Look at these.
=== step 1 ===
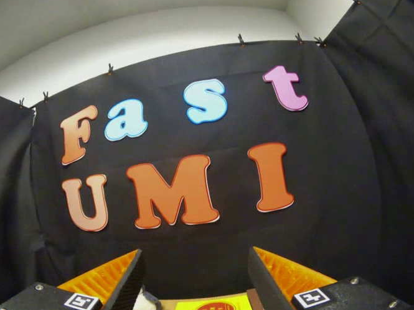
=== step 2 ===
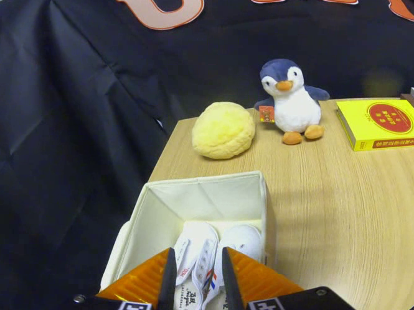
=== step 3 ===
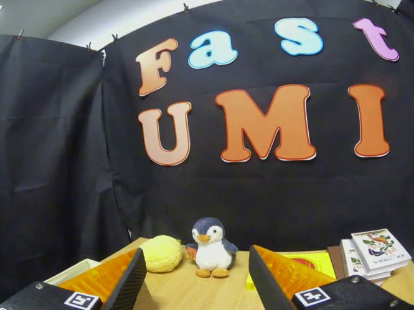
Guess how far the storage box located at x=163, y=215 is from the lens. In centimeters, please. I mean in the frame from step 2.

32 cm

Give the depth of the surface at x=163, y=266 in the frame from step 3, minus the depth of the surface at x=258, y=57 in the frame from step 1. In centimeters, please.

-47 cm

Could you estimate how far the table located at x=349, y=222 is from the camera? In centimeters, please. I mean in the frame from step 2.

28 cm

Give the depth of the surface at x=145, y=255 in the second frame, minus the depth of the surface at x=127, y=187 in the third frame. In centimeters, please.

-77 cm

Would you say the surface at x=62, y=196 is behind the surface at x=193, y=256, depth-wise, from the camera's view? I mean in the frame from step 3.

yes

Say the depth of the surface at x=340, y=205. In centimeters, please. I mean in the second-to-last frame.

32 cm

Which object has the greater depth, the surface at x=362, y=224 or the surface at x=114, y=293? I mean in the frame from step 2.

the surface at x=362, y=224

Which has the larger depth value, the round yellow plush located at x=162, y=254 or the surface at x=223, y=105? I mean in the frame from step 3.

the surface at x=223, y=105

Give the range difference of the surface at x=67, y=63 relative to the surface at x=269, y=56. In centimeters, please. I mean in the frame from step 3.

11 cm

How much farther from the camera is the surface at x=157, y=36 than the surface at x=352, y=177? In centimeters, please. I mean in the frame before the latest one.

28 cm

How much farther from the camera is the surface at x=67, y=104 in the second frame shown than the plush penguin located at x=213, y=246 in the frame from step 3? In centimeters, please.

10 cm

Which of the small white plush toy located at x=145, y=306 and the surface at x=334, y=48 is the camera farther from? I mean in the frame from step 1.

the surface at x=334, y=48

